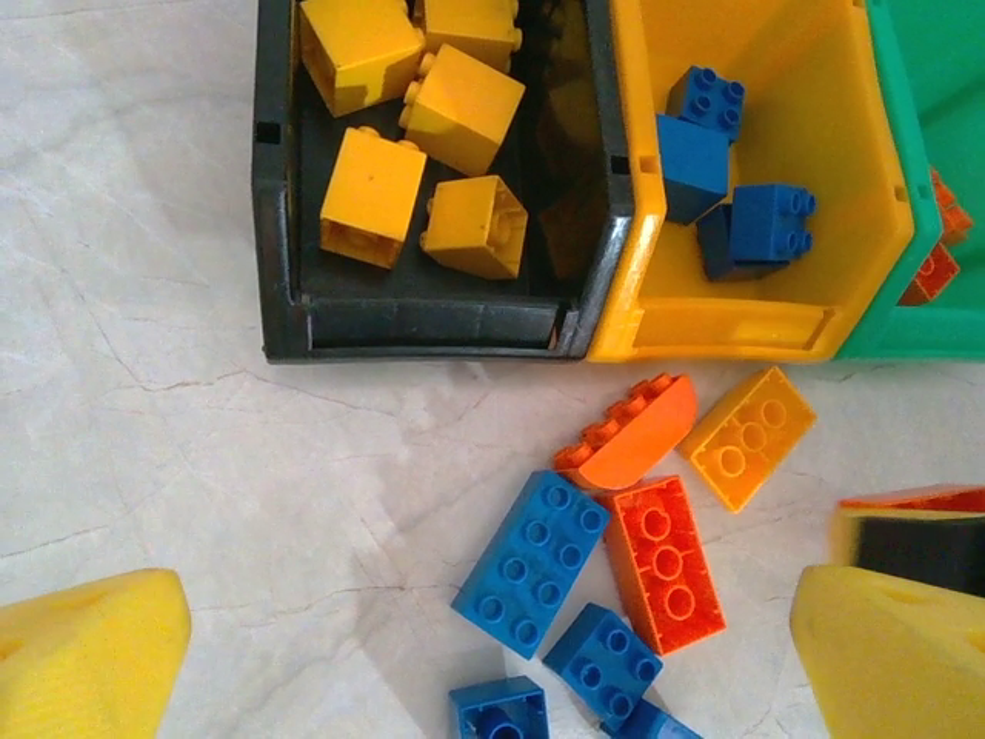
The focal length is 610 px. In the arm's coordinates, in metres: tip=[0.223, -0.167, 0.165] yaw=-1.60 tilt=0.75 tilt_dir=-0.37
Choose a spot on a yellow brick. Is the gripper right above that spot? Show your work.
Yellow brick: pixel (464, 103)
Going straight down, the gripper lands at: (370, 555)
Offset right in the picture ≈ 0.025 m
Offset up in the picture ≈ 0.175 m
Picture right, in the arm's axes = (cos(yaw), sin(yaw)) = (cos(-1.60), sin(-1.60)) = (-0.029, -1.000)
Picture up, in the arm's axes = (-sin(yaw), cos(yaw)) = (1.000, -0.029)
Move = offset right × picture right + offset up × picture up = 0.025 × (-0.029, -1.000) + 0.175 × (1.000, -0.029) = (0.174, -0.030) m
Goal = tip + move = (0.223, -0.167) + (0.174, -0.030) = (0.397, -0.197) m
Distance to move = √(0.174² + (-0.030)²) = 0.177 m
Lined up (within 0.02 m)? 0.177 ≥ 0.02, so no
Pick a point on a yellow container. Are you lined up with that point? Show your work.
Yellow container: pixel (816, 127)
Going straight down, the gripper lands at: (370, 555)
Offset right in the picture ≈ 0.180 m
Offset up in the picture ≈ 0.180 m
Picture right, in the arm's axes = (cos(yaw), sin(yaw)) = (cos(-1.60), sin(-1.60)) = (-0.029, -1.000)
Picture up, in the arm's axes = (-sin(yaw), cos(yaw)) = (1.000, -0.029)
Move = offset right × picture right + offset up × picture up = 0.180 × (-0.029, -1.000) + 0.180 × (1.000, -0.029) = (0.175, -0.185) m
Goal = tip + move = (0.223, -0.167) + (0.175, -0.185) = (0.398, -0.352) m
Distance to move = √(0.175² + (-0.185)²) = 0.255 m
Lined up (within 0.02 m)? 0.255 ≥ 0.02, so no
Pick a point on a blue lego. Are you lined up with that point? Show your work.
Blue lego: pixel (514, 591)
Going straight down, the gripper lands at: (370, 555)
Offset right in the picture ≈ 0.051 m
Offset up in the picture ≈ -0.013 m
Picture right, in the arm's axes = (cos(yaw), sin(yaw)) = (cos(-1.60), sin(-1.60)) = (-0.029, -1.000)
Picture up, in the arm's axes = (-sin(yaw), cos(yaw)) = (1.000, -0.029)
Move = offset right × picture right + offset up × picture up = 0.051 × (-0.029, -1.000) + (-0.013) × (1.000, -0.029) = (-0.014, -0.051) m
Goal = tip + move = (0.223, -0.167) + (-0.014, -0.051) = (0.209, -0.218) m
Distance to move = √((-0.014)² + (-0.051)²) = 0.053 m
Lined up (within 0.02 m)? 0.053 ≥ 0.02, so no
